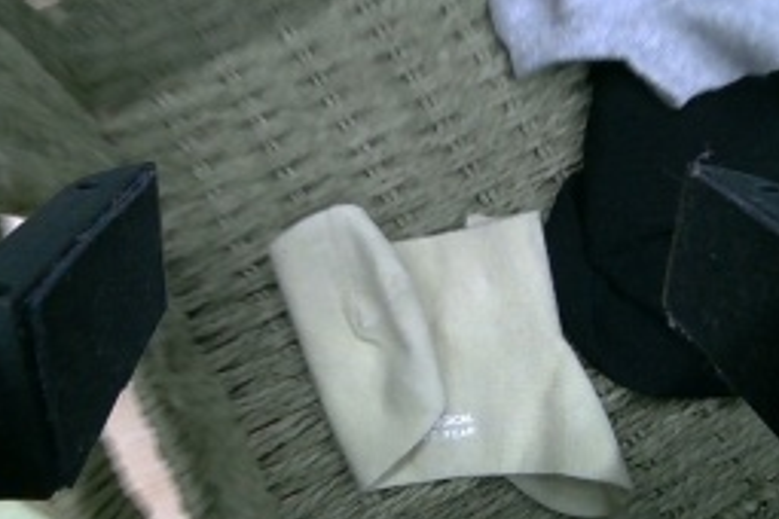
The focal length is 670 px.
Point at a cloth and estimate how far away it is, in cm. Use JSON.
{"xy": [453, 386], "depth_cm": 20.7}
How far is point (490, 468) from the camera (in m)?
0.202
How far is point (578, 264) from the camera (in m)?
0.213
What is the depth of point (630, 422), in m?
0.214
